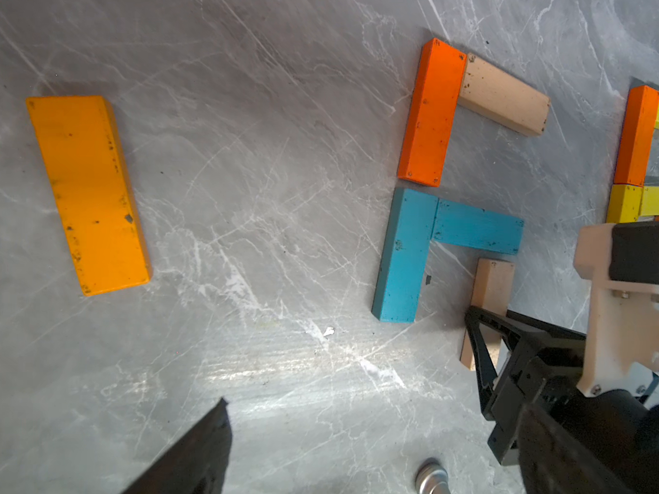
Prompt: The teal plank near [405, 253], length end to end?
Options: 34.4 centimetres | 8.9 centimetres | 13.9 centimetres | 21.9 centimetres
Response: 8.9 centimetres

Prompt: For my lab report, what is the width of the orange plank near [440, 73]?
Options: 3.2 centimetres | 9.6 centimetres | 1.8 centimetres | 5.5 centimetres
Response: 3.2 centimetres

Prompt: How broad is the teal plank near [405, 253]?
Options: 7.2 centimetres | 3.3 centimetres
Response: 3.3 centimetres

Prompt: I'd like to know the distance between the orange plank near [440, 73] and the teal plank near [405, 253].
Options: 5.4 centimetres | 26.1 centimetres | 2.5 centimetres | 11.9 centimetres
Response: 11.9 centimetres

Prompt: What's the range from the camera to the orange plank near [440, 73]?
Options: 13.7 centimetres | 22.1 centimetres | 8.5 centimetres | 5.2 centimetres
Response: 22.1 centimetres

